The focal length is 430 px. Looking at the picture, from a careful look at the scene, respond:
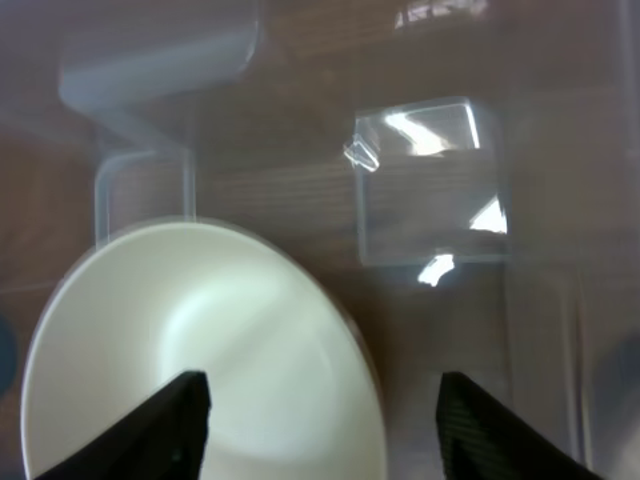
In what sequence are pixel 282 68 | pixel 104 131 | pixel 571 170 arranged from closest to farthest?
pixel 571 170
pixel 282 68
pixel 104 131

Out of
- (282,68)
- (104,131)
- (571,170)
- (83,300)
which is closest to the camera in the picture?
(571,170)

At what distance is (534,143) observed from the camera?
19.9 centimetres

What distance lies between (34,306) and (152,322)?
13.3cm

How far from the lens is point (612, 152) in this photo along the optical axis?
7.42 inches

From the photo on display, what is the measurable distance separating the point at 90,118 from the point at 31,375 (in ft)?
0.559

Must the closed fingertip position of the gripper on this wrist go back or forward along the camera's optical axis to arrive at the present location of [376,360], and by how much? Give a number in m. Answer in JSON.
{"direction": "forward", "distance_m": 0.123}

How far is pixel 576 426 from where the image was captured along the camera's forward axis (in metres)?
0.190

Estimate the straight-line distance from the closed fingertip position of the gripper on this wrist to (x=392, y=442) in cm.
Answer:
14.2

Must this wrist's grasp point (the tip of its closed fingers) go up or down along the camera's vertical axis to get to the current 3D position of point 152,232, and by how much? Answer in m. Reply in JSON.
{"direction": "up", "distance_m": 0.038}

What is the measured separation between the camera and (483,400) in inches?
3.03

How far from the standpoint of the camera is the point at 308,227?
232mm

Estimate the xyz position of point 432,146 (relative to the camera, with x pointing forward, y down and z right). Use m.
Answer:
(0.211, -0.046, 0.055)

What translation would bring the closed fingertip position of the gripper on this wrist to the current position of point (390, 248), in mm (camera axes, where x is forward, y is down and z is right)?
(123, -30, 36)

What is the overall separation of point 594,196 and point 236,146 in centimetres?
18.2

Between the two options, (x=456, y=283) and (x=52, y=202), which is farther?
(x=52, y=202)

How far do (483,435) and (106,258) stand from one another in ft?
0.658

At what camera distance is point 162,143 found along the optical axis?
26.5 cm

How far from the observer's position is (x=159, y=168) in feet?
0.869

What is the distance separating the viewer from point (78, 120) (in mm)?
289

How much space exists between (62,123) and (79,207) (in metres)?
0.061

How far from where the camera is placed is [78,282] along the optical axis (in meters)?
0.216

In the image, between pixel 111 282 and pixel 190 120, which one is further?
pixel 190 120

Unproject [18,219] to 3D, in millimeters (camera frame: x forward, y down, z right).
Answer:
(306, -15, -217)

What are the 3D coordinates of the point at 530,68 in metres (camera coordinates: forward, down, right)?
(0.200, -0.080, 0.098)

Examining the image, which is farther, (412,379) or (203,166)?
(203,166)

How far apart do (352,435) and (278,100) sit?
0.181m
